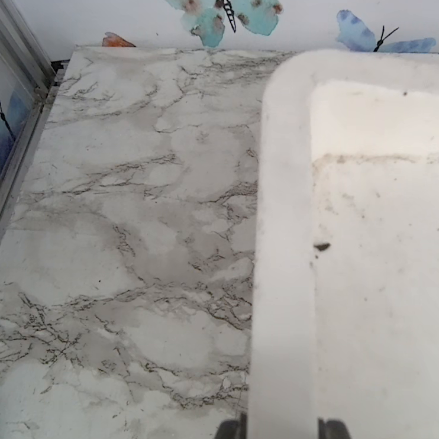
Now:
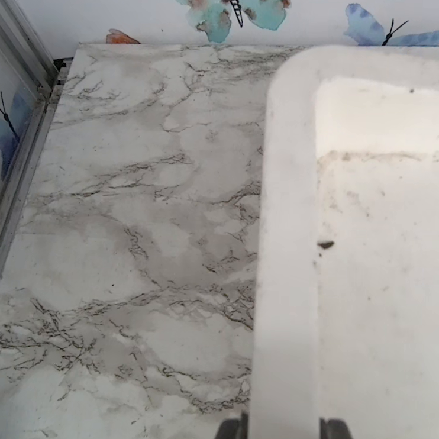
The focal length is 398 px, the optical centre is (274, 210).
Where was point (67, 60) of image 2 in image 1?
[64, 62]
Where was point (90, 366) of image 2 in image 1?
[74, 360]
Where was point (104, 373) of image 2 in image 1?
[87, 367]
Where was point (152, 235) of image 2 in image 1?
[140, 232]
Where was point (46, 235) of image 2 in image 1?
[36, 231]
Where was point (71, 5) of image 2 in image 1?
[68, 8]
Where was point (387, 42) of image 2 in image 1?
[378, 48]
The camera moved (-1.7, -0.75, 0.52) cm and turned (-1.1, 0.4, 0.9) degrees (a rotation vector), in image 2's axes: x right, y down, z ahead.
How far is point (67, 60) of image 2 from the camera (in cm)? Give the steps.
Same point in image 1: (64, 62)
Lens distortion: small, but non-square pixels can throw off triangulation
Estimated depth ≈ 52.9 cm
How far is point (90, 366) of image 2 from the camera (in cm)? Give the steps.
Same point in image 1: (74, 360)
Lens distortion: small, but non-square pixels can throw off triangulation
Estimated depth ≈ 34.5 cm
